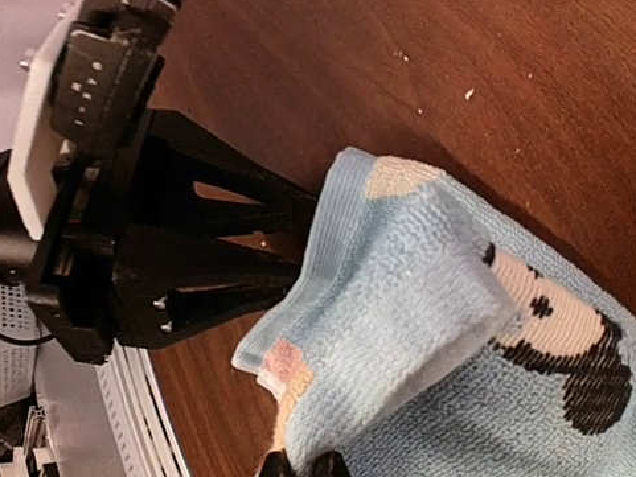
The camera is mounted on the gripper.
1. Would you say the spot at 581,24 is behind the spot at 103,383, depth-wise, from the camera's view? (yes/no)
no
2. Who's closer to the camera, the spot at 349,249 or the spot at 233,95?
spot at 349,249
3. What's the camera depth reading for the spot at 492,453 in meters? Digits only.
0.111
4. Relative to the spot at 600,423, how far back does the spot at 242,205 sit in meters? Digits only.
0.097
